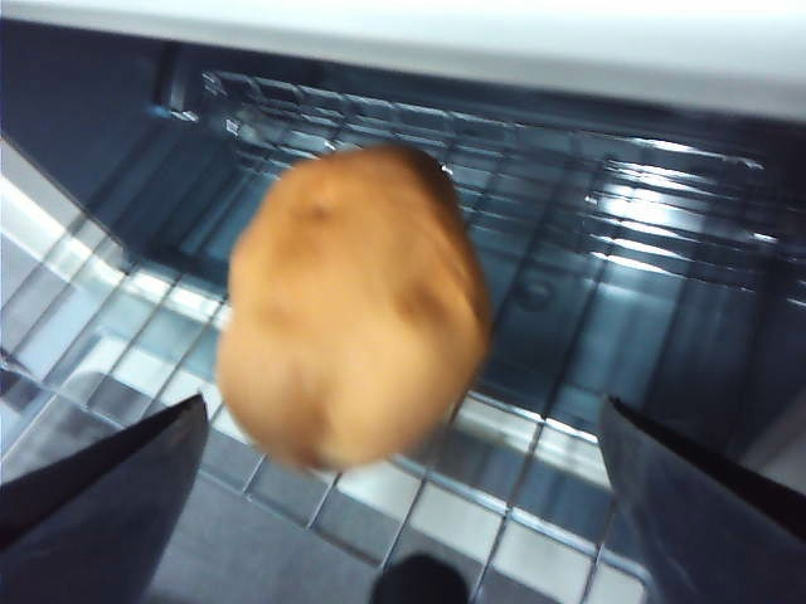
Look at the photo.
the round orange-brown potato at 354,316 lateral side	left
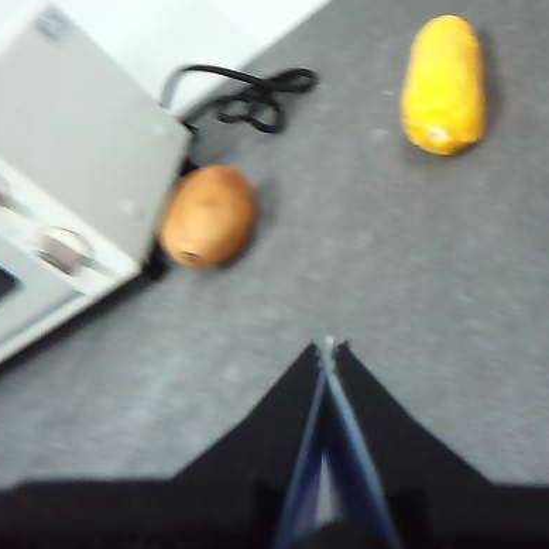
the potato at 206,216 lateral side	left
